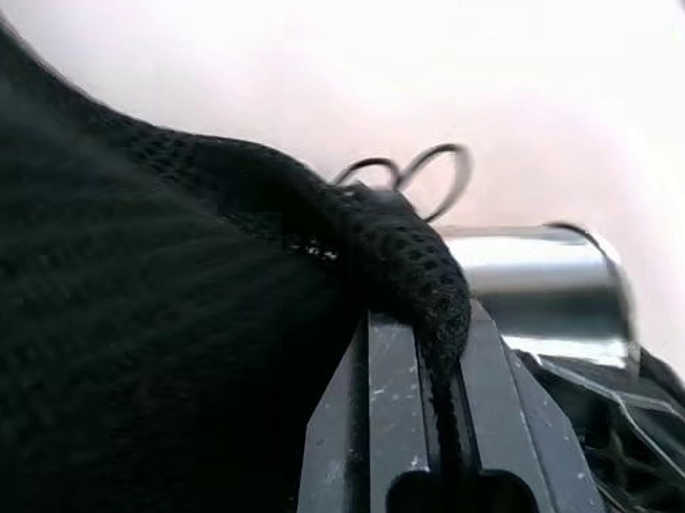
[INFO] measured depth of the shiny cup: 11 cm
[INFO] lens-to-point (522, 424) distance: 6 cm
